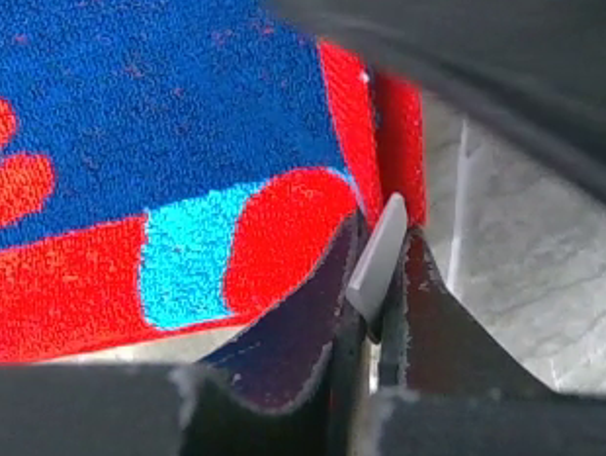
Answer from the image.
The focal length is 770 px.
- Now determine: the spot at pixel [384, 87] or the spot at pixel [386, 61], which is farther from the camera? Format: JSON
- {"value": "spot at pixel [384, 87]"}
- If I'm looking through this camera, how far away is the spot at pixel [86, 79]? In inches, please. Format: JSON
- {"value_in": 7.1}
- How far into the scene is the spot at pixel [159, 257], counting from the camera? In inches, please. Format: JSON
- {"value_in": 7.6}
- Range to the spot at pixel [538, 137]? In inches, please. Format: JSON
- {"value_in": 3.0}
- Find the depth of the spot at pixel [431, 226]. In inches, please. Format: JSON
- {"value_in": 7.7}
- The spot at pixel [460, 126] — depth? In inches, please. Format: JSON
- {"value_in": 7.3}
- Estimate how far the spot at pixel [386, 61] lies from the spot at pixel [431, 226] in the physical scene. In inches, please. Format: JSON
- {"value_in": 4.2}
